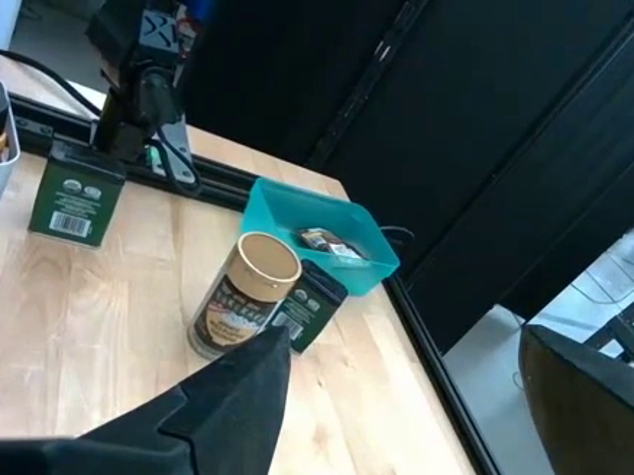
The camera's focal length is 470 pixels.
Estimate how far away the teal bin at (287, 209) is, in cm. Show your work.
Real size ≈ 20.0 cm
Opposite edges: (251, 189), (393, 271)
Size in the image = sqrt((393 - 251)^2 + (271 - 189)^2) = 164 px
Distance from the camera = focal length * real size / size in the image = 470 * 20.0 / 164 = 57.3 cm
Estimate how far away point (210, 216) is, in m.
0.565
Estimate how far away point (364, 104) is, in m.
1.269
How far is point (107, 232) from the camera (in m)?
0.453
